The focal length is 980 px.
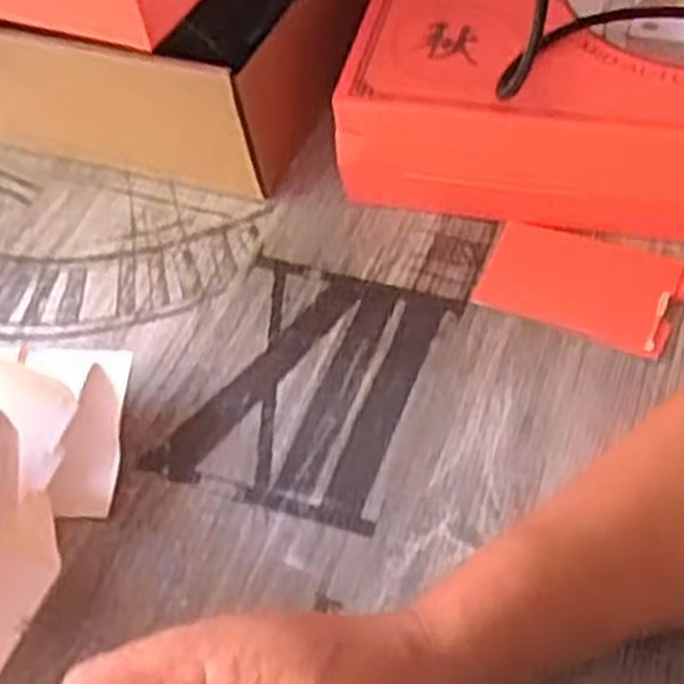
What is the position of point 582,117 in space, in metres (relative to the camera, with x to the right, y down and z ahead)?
(0.121, -0.111, 0.492)

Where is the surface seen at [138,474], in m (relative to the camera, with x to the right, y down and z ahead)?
(-0.095, 0.064, 0.480)

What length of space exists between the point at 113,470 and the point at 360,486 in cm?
11.5

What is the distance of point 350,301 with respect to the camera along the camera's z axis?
529 mm

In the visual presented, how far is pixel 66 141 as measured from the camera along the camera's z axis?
61.3cm

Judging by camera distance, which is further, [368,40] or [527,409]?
[368,40]

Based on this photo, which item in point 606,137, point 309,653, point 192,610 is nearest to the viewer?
point 309,653

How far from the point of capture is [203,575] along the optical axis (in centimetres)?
44.5

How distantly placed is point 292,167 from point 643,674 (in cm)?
34.6

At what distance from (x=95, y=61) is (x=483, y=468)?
29.5 centimetres

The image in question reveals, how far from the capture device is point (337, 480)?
46.4 centimetres

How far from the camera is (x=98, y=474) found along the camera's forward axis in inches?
18.59

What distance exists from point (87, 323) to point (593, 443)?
27.4cm

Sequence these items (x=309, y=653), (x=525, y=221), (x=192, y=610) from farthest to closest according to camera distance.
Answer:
(x=525, y=221) > (x=192, y=610) > (x=309, y=653)

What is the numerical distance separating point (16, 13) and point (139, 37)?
7.0cm

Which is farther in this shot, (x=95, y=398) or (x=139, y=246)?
(x=139, y=246)

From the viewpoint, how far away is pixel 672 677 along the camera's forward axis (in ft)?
1.25

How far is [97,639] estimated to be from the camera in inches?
17.12

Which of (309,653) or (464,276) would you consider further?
(464,276)

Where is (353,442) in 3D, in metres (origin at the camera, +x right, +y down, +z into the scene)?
(0.006, 0.049, 0.476)

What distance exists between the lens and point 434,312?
51.6 centimetres

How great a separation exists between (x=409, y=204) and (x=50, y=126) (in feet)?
0.70

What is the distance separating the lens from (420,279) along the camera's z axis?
53.3cm
